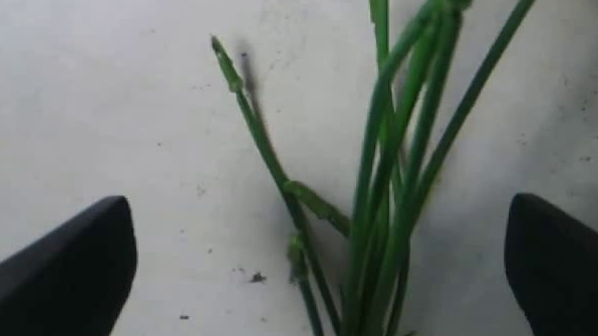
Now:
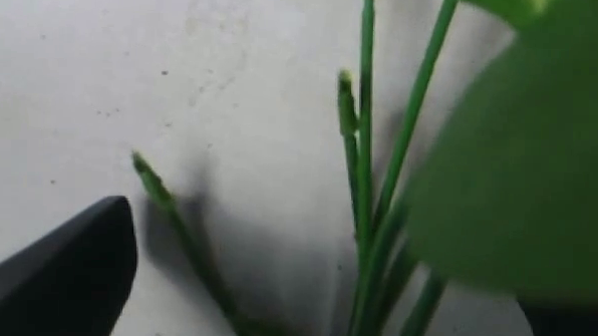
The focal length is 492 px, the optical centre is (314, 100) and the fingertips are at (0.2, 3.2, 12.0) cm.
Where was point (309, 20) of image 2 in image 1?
[353, 7]
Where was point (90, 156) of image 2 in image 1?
[188, 122]
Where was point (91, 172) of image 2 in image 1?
[189, 134]
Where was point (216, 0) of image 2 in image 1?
out of view
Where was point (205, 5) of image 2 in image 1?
[274, 1]
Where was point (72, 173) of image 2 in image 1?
[174, 136]
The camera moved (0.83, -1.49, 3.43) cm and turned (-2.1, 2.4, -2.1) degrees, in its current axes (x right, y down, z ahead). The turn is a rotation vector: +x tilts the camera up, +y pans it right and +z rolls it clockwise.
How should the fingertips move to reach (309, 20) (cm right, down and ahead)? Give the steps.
Same point in image 1: (353, 7)
Lens distortion: small
Corrected for the turn = (353, 7) rotated by (2.1, -2.4, 2.1) degrees = (336, -10)
Parallax in y = -10 − 20 = -30 px
Pixels from centre = -10 − 100 = -110 px
Depth = (focal length × move down − pixels from centre × move ahead) ÷ parallax = (492 × (-1.49) − (-110) × 3.43) ÷ (-30) = (-733.08 − (-377.3)) ÷ (-30) = -355.78 ÷ (-30) = 11.9 cm
Right of the camera = (x − centre x) × depth ÷ focal length = (309 − 314) × 11.9 ÷ 492 = -0.1 cm
Down from the camera = (y − centre y) × depth ÷ focal length = (20 − 100) × 11.9 ÷ 492 = -1.9 cm
From the fingertips = (right, down, depth) − fingertips = (-0.1, -1.9, 11.9) − (0.2, 3.2, 12.0) = (-0.3, -5.1, -0.1) cm
Between the fingers? no
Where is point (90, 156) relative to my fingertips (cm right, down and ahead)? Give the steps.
Same point in image 1: (188, 122)
Lens distortion: small
Corrected for the turn = (188, 122) rotated by (2.1, -2.4, 2.1) degrees = (166, 99)
Parallax in x = 166 − 90 = 76 px
Pixels from centre = 166 − 314 = -148 px
Depth = (focal length × move right − pixels from centre × move ahead) ÷ parallax = (492 × 0.83 − (-148) × 3.43) ÷ 76 = (408.36 − (-507.64)) ÷ 76 = 916 ÷ 76 = 12.1 cm
Right of the camera = (x − centre x) × depth ÷ focal length = (90 − 314) × 12.1 ÷ 492 = -5.5 cm
Down from the camera = (y − centre y) × depth ÷ focal length = (156 − 100) × 12.1 ÷ 492 = 1.4 cm
From the fingertips = (right, down, depth) − fingertips = (-5.5, 1.4, 12.1) − (0.2, 3.2, 12.0) = (-5.7, -1.8, 0.1) cm
Between the fingers? no
